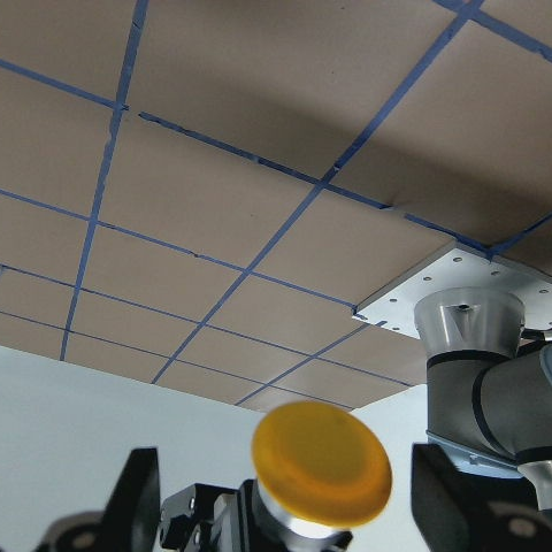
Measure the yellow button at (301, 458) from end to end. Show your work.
True size ≈ 5.8 cm
Edges: (252, 445), (390, 482)
Apparent size = sqrt((390 - 252)^2 + (482 - 445)^2) = 143 px
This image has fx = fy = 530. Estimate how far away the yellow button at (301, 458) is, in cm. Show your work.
Distance from the camera = focal length * true size / apparent size = 530 * 5.8 / 143 = 21.5 cm
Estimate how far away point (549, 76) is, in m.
0.441
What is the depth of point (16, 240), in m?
0.838
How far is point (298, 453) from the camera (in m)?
0.221
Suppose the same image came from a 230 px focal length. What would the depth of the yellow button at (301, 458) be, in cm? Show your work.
Distance from the camera = focal length * true size / apparent size = 230 * 5.8 / 143 = 9.3 cm
